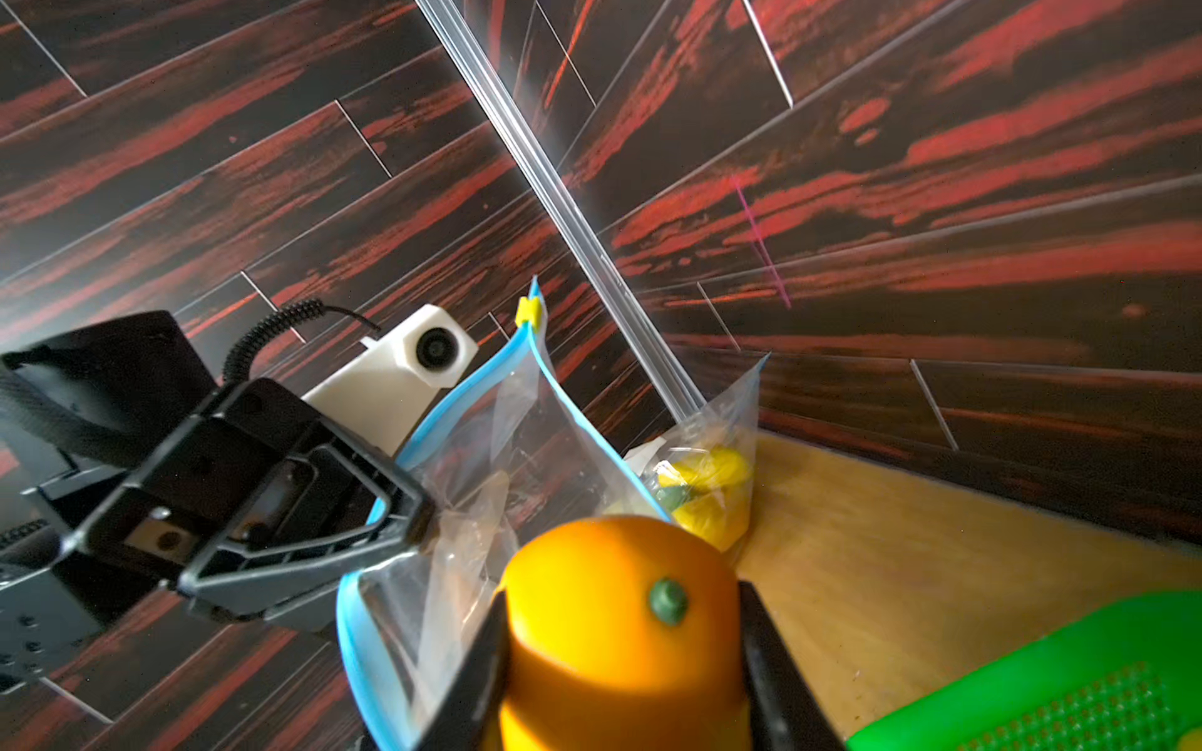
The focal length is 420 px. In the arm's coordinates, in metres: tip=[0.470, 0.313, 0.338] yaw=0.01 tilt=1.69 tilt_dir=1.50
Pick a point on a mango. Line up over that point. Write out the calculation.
Mango: pixel (612, 636)
Going straight down, the gripper lands at: (611, 612)
Gap right in the picture ≈ 0.008 m
Gap up in the picture ≈ -0.019 m
Picture right, in the arm's axes = (cos(yaw), sin(yaw)) = (cos(0.01), sin(0.01)) = (1.000, 0.010)
Picture up, in the arm's axes = (-sin(yaw), cos(yaw)) = (-0.010, 1.000)
Move = gap right * picture right + gap up * picture up = 0.008 * (1.000, 0.010) + (-0.019) * (-0.010, 1.000) = (0.008, -0.019) m
Target = tip + move = (0.470, 0.313) + (0.008, -0.019) = (0.478, 0.294) m
Length of the move = sqrt(0.008^2 + (-0.019)^2) = 0.021 m
Already lined up (within 0.02 m)? 0.021 >= 0.02, so no
